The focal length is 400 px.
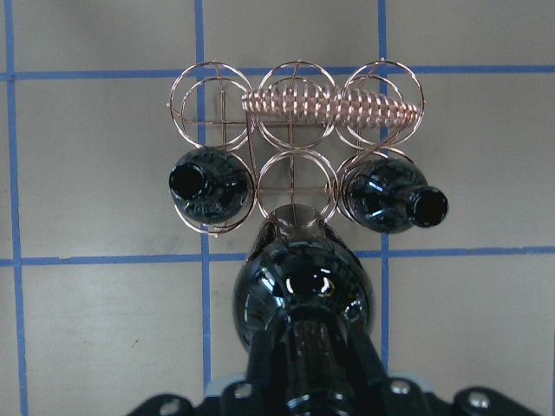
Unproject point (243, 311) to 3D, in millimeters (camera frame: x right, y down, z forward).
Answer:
(-19, 51, 191)

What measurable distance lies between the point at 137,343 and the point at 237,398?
0.474 meters

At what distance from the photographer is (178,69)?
0.512 metres

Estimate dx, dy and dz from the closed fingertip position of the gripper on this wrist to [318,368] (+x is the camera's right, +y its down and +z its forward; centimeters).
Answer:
(0.0, -0.9, -3.6)

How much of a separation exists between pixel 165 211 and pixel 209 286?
0.113 metres

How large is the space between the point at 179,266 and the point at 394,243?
0.934ft

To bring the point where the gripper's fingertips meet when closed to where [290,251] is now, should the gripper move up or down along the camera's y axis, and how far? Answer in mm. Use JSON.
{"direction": "up", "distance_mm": 38}

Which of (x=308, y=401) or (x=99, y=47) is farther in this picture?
(x=99, y=47)

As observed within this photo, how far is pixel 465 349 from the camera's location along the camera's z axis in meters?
0.540

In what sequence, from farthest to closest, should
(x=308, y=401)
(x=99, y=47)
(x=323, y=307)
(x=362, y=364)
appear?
(x=99, y=47) → (x=323, y=307) → (x=362, y=364) → (x=308, y=401)

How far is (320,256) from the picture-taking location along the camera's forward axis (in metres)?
0.189

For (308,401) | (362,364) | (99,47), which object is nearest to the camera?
(308,401)

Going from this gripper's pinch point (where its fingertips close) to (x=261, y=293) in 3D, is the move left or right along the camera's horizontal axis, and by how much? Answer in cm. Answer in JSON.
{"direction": "left", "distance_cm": 2.1}

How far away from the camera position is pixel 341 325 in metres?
0.161

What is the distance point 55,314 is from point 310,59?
1.544ft

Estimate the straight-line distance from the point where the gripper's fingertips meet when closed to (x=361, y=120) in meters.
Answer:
0.115

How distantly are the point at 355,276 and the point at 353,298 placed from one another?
11mm

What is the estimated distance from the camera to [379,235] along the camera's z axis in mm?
529

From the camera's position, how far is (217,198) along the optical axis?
341mm

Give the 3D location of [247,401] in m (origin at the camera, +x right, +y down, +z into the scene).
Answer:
(-0.009, 0.053, 0.107)

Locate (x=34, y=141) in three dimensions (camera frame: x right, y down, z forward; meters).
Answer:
(-0.319, -0.082, 0.512)

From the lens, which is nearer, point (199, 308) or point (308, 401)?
point (308, 401)

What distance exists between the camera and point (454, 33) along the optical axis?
0.518 metres

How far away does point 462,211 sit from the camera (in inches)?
20.88

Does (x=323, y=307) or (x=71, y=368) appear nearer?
(x=323, y=307)

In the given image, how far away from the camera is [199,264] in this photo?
1.724ft

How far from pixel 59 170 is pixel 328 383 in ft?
1.670
